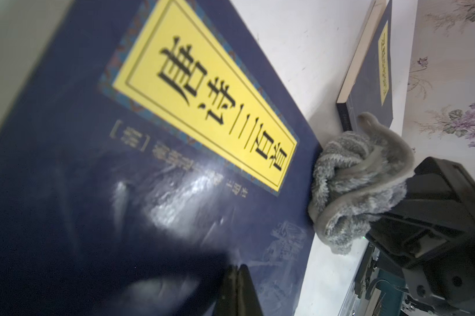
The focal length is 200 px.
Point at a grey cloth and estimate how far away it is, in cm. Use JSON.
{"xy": [364, 168], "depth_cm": 13.6}
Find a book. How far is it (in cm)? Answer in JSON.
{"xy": [364, 95], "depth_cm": 20.1}
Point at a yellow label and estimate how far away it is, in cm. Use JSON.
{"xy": [180, 75], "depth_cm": 6.3}
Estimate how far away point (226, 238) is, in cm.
9.4
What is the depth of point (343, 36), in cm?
15.5
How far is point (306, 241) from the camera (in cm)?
16.1
